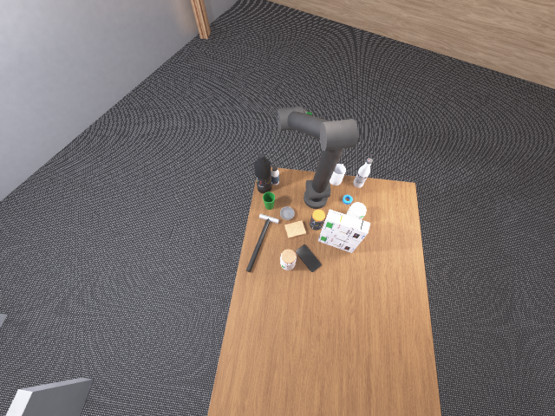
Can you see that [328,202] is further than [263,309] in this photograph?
Yes

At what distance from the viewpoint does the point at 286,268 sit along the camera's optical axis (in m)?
1.330

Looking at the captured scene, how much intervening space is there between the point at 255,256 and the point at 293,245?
213 millimetres

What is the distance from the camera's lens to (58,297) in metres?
2.038

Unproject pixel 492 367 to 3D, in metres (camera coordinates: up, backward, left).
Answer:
(-1.090, -1.813, -1.470)

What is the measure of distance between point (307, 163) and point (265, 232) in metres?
1.324

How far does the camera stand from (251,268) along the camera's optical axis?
135.7 cm

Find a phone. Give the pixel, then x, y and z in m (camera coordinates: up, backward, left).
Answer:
(308, 258), at (-0.266, -1.391, -0.162)

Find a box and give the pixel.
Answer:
(295, 230)

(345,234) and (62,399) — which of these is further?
(62,399)

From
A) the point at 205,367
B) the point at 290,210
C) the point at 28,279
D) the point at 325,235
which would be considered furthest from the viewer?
the point at 28,279

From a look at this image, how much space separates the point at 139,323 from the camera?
195.1 centimetres

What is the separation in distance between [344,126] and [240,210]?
5.122 feet

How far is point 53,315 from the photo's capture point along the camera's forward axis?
6.502 feet

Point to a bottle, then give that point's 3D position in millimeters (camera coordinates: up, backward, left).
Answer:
(362, 173), at (190, -1469, -474)

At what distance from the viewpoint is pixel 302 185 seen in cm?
160.4

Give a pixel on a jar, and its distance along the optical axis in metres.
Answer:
[288,259], 1.261 metres

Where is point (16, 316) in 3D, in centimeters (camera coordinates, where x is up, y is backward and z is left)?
(-81.3, -197.8, 195.3)

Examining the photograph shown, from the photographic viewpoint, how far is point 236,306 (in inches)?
50.96

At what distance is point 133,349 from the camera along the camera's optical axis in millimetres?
1875

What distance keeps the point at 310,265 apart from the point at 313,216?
25.7cm
